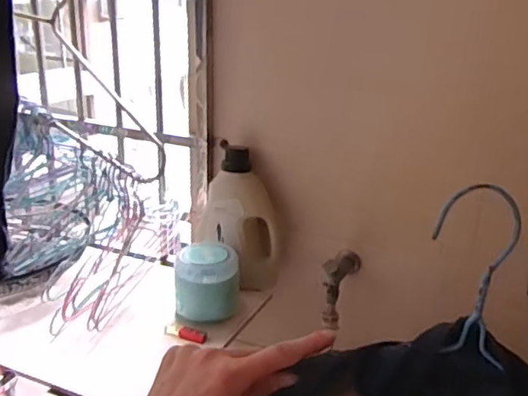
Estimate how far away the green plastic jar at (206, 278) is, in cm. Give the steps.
Endpoints: (206, 242), (206, 324)
True size ~ 15.4 cm
Size in the image = 324 - 242 = 82 px
Focal length ~ 560 px
Distance = focal length * true size / size in the image = 560 * 15.4 / 82 = 105.2 cm
